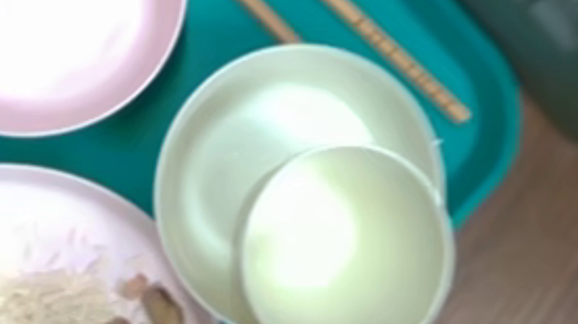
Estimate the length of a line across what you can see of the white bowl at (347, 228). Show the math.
Real size ≈ 8.7 cm
Edges: (243, 257), (453, 257)
Apparent size = 453 - 243 = 210 px
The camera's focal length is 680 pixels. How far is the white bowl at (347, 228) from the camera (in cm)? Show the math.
Distance from the camera = focal length * real size / apparent size = 680 * 8.7 / 210 = 28.2 cm
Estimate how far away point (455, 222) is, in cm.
31.7
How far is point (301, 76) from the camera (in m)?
0.28
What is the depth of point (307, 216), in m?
0.31
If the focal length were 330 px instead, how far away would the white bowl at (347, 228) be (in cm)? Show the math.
Distance from the camera = focal length * real size / apparent size = 330 * 8.7 / 210 = 13.7 cm
